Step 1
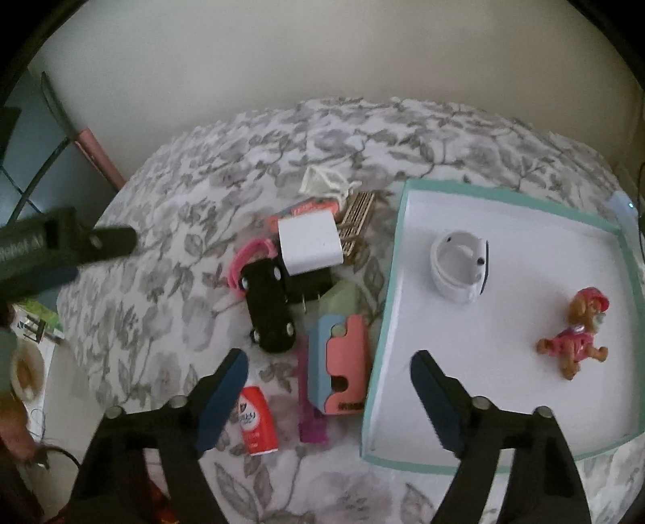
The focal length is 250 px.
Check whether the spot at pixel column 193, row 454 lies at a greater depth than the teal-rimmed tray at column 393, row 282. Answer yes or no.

No

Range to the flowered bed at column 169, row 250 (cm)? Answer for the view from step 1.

29.7

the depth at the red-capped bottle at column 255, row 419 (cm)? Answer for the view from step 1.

15.2

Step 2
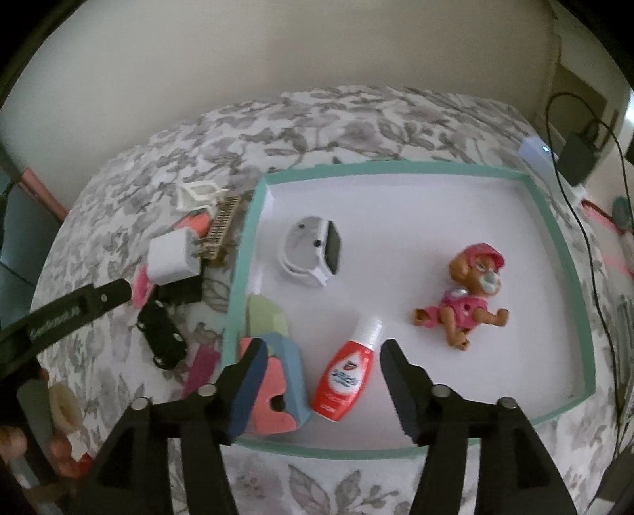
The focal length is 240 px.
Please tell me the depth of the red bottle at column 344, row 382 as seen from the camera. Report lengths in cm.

14.0

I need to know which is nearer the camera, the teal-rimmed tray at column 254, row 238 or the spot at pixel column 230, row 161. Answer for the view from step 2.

teal-rimmed tray at column 254, row 238

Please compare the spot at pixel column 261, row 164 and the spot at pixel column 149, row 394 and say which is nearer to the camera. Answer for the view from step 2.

spot at pixel column 149, row 394

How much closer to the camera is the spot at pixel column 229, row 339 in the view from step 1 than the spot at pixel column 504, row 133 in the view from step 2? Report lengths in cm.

4.0

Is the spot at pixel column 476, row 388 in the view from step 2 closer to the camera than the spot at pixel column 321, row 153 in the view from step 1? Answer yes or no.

Yes

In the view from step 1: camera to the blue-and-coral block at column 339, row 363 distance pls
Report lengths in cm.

15.6

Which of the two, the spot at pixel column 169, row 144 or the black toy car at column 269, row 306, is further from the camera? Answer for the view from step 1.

spot at pixel column 169, row 144

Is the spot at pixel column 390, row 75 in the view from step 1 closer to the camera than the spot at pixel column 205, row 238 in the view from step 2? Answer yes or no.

No

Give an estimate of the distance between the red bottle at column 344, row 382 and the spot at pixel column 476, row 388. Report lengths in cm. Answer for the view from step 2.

9.9

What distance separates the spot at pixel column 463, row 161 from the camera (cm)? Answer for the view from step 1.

24.7

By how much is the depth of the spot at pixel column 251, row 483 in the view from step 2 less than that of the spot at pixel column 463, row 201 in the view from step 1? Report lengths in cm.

7.5

